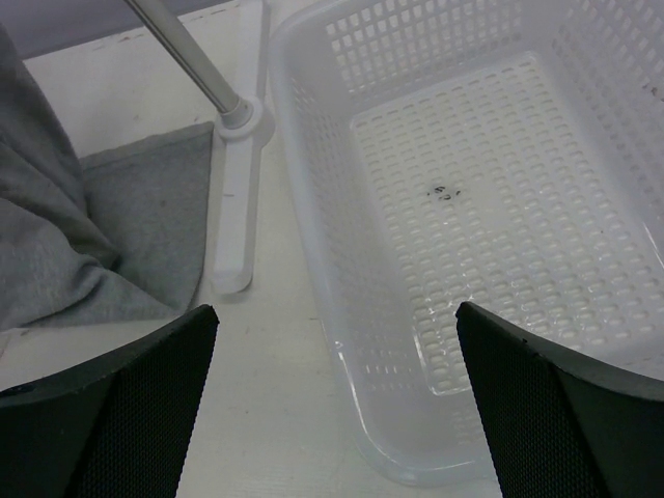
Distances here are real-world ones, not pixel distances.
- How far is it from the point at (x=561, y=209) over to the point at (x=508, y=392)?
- The distance is about 10.3 inches.
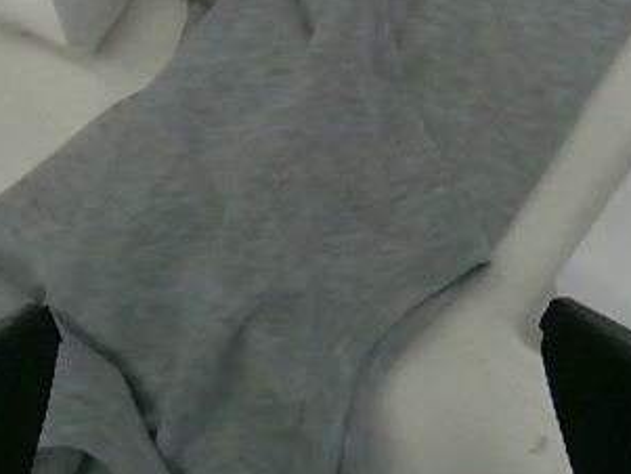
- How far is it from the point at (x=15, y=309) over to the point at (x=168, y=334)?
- The distance is about 2.1 inches.
